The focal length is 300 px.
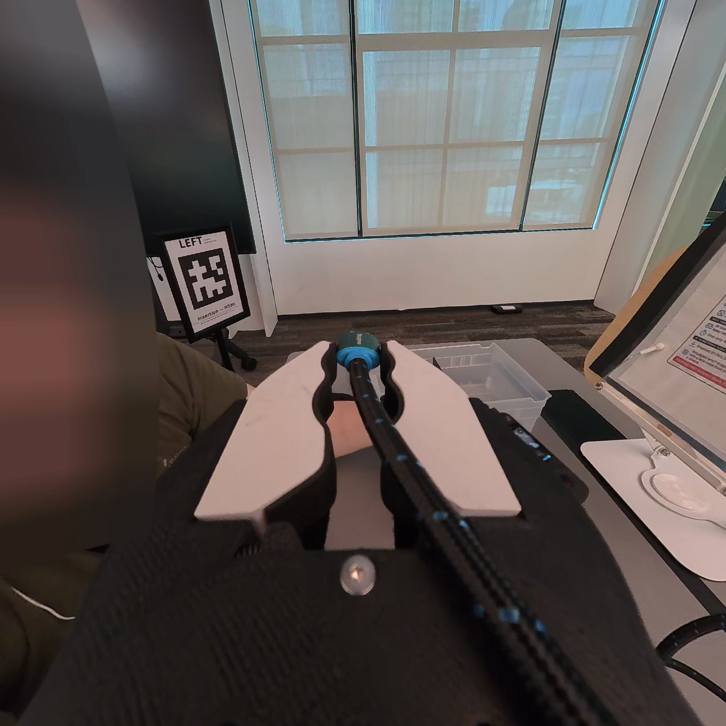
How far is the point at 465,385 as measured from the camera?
73.0 centimetres

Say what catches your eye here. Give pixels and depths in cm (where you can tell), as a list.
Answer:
- white stand [620, 463]: 51.0 cm
- grey table [550, 353]: 85.1 cm
- clear plastic bin [491, 377]
- HDMI cable [358, 348]
- window [440, 118]
- framed marker sign [204, 281]: 90.9 cm

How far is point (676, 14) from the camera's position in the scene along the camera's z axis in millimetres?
2215

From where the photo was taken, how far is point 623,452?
0.532 m

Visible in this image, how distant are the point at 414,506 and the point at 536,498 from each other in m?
0.026

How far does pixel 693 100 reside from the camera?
7.321ft

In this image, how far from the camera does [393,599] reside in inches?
1.86

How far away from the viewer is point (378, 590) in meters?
0.048

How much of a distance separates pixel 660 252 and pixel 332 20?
3319 millimetres

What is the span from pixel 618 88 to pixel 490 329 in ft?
7.037

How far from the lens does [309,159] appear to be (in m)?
2.600

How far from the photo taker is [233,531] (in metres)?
0.060

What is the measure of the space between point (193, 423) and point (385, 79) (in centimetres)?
303.7

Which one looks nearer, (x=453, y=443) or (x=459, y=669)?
(x=459, y=669)

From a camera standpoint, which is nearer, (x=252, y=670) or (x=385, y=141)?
(x=252, y=670)

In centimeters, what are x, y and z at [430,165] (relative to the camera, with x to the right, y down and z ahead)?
(59.0, -172.7, 266.3)

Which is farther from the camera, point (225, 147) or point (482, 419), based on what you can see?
point (225, 147)

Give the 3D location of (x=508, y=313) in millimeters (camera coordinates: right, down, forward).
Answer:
(1499, -507, 3132)
